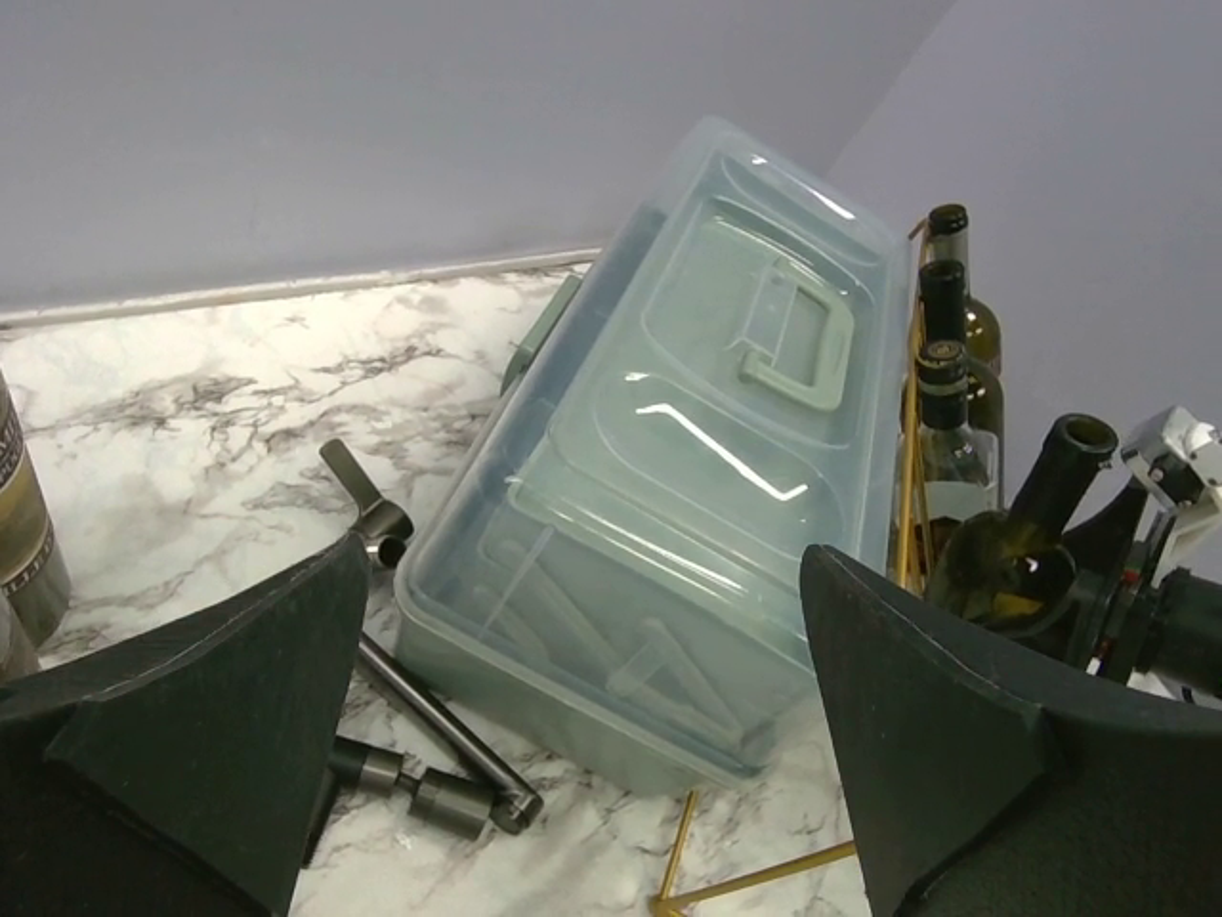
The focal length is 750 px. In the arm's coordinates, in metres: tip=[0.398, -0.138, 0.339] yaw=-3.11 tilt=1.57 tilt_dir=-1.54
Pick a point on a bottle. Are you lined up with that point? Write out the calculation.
Bottle: pixel (1003, 574)
Going straight down, the gripper lands at: (365, 877)
Gap right in the image ≈ 0.278 m
Gap up in the image ≈ 0.129 m
Image right, in the arm's axes = (cos(yaw), sin(yaw)) = (cos(-3.11), sin(-3.11)) = (-1.000, -0.032)
Image up, in the arm's axes = (-sin(yaw), cos(yaw)) = (0.032, -1.000)
Move = gap right × image right + gap up × image up = 0.278 × (-1.000, -0.032) + 0.129 × (0.032, -1.000) = (-0.274, -0.138) m
Target = tip + move = (0.398, -0.138) + (-0.274, -0.138) = (0.124, -0.276) m
Length of the move = √((-0.274)² + (-0.138)²) = 0.307 m
Lined up (within 0.02 m)? 0.307 ≥ 0.02, so no
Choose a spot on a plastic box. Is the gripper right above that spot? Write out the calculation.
Plastic box: pixel (697, 428)
Going straight down, the gripper lands at: (365, 877)
Gap right in the image ≈ 0.090 m
Gap up in the image ≈ 0.155 m
Image right, in the arm's axes = (cos(yaw), sin(yaw)) = (cos(-3.11), sin(-3.11)) = (-1.000, -0.032)
Image up, in the arm's axes = (-sin(yaw), cos(yaw)) = (0.032, -1.000)
Move = gap right × image right + gap up × image up = 0.090 × (-1.000, -0.032) + 0.155 × (0.032, -1.000) = (-0.085, -0.158) m
Target = tip + move = (0.398, -0.138) + (-0.085, -0.158) = (0.313, -0.296) m
Length of the move = √((-0.085)² + (-0.158)²) = 0.179 m
Lined up (within 0.02 m)? 0.179 ≥ 0.02, so no
